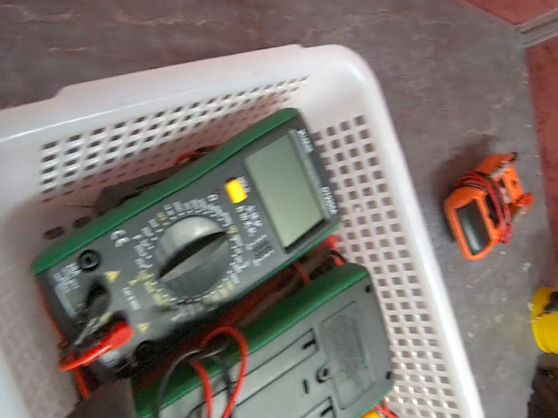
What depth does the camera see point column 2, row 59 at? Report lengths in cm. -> Around 27 centimetres
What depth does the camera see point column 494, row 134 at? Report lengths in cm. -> Around 58 centimetres
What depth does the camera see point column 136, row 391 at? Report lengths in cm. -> Around 22 centimetres
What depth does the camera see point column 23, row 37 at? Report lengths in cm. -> Around 27 centimetres
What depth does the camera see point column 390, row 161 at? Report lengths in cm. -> Around 30 centimetres
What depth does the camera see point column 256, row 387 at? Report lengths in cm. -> Around 23 centimetres
